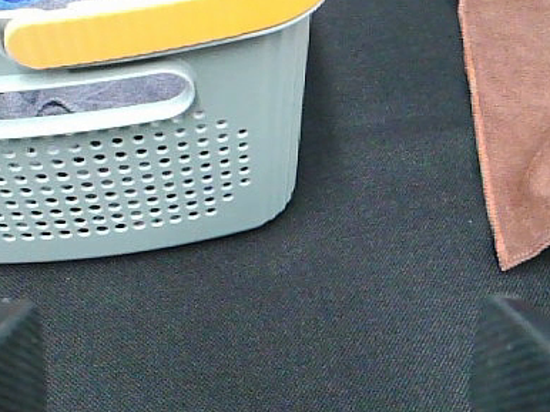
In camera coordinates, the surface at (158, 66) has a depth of 299 mm.
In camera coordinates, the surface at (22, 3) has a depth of 455 mm.
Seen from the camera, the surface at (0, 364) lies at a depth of 100 mm.
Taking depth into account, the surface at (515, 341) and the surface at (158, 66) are 225 mm apart.
